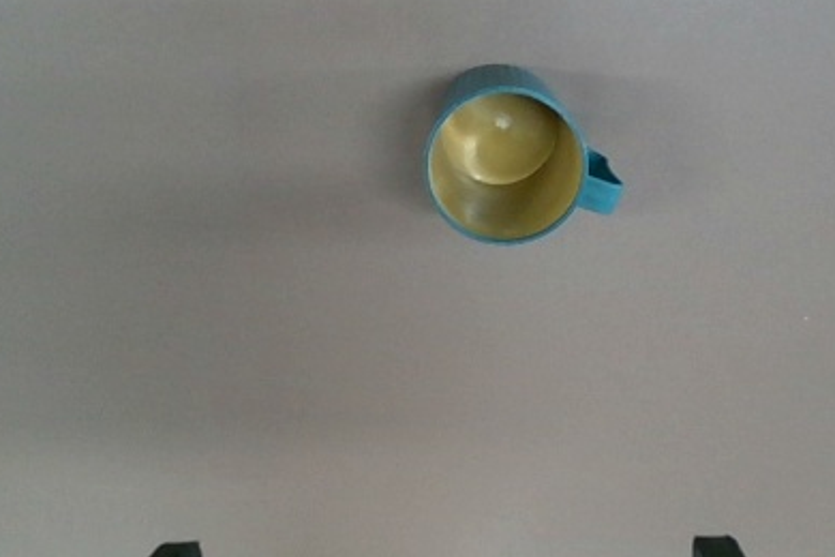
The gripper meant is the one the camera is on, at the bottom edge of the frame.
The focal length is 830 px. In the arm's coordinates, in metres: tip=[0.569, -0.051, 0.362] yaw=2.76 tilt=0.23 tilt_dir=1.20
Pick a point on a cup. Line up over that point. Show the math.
Cup: pixel (510, 163)
Where the gripper would land: (476, 146)
Offset right in the picture ≈ 0.020 m
Offset up in the picture ≈ -0.011 m
Picture right, in the arm's axes = (cos(yaw), sin(yaw)) = (cos(2.76), sin(2.76)) = (-0.928, 0.372)
Picture up, in the arm's axes = (-sin(yaw), cos(yaw)) = (-0.372, -0.928)
Move = offset right × picture right + offset up × picture up = 0.020 × (-0.928, 0.372) + (-0.011) × (-0.372, -0.928) = (-0.014, 0.018) m
Goal = tip + move = (0.569, -0.051) + (-0.014, 0.018) = (0.555, -0.033) m
Length of the move = √((-0.014)² + 0.018²) = 0.023 m
Lined up before the move (within 0.02 m)? 0.023 ≥ 0.02, so no
